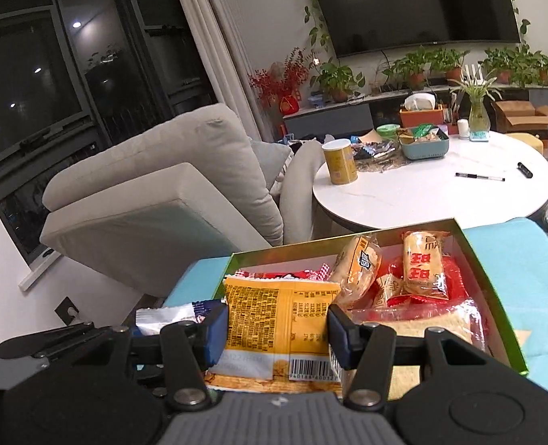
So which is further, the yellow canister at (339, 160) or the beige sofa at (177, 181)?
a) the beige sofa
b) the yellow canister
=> b) the yellow canister
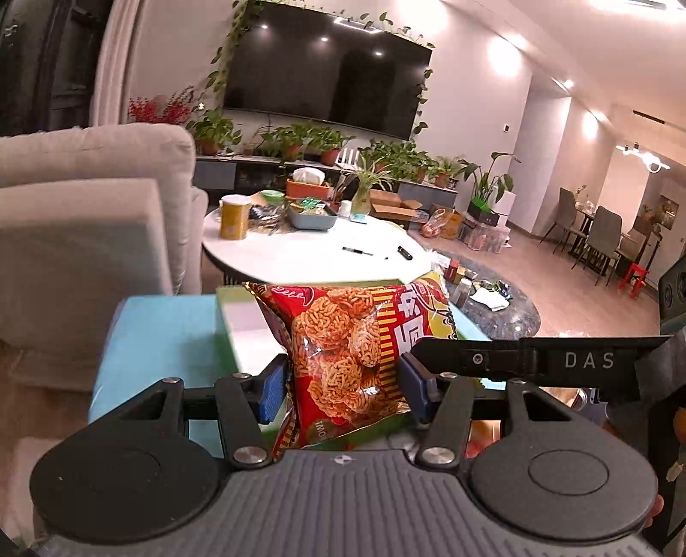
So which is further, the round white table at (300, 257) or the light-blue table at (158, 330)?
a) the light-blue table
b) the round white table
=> b) the round white table
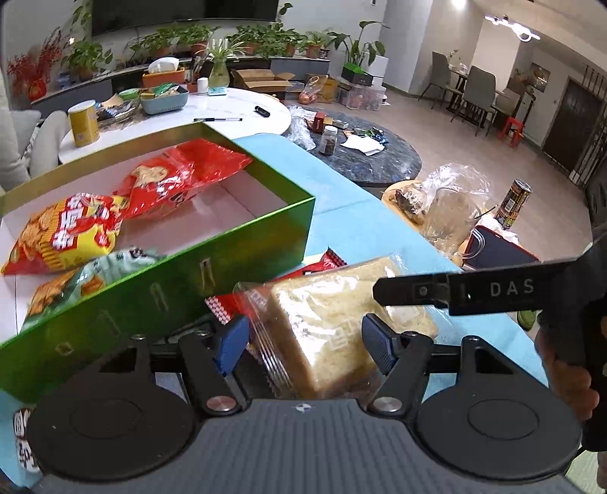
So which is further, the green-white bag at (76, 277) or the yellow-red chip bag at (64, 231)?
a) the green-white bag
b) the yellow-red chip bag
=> b) the yellow-red chip bag
